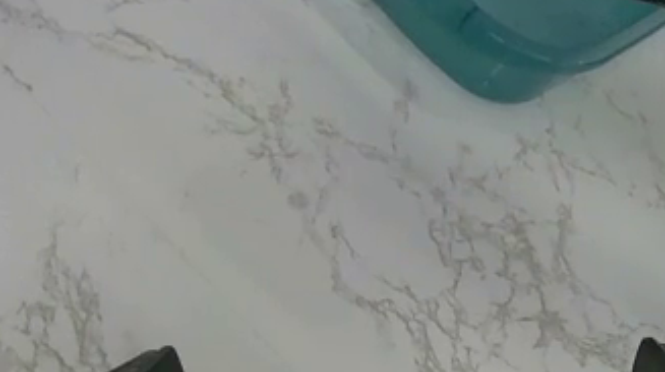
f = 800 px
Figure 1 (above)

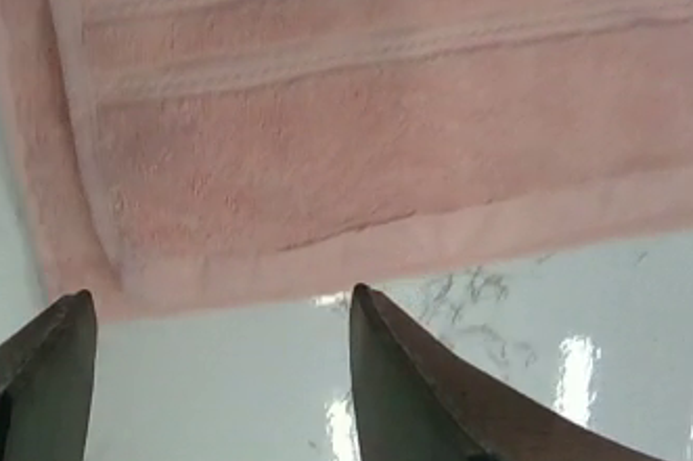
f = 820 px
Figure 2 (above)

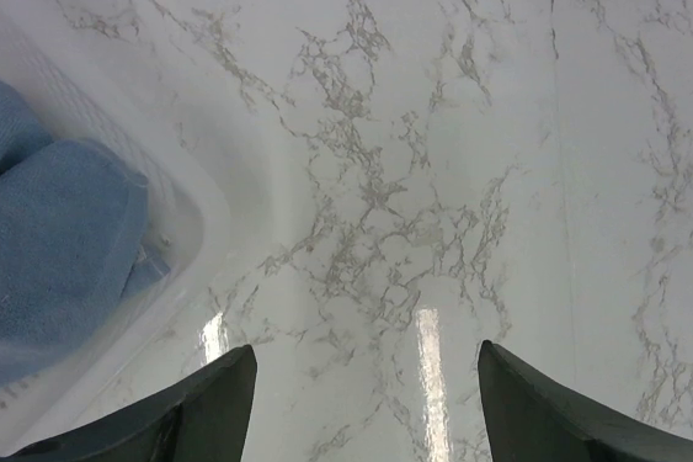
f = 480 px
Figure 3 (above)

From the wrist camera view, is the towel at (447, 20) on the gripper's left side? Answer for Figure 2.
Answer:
No
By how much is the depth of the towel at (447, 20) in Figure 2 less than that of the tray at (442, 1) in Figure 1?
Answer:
280 mm
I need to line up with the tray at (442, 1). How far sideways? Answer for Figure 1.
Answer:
Right 22 mm
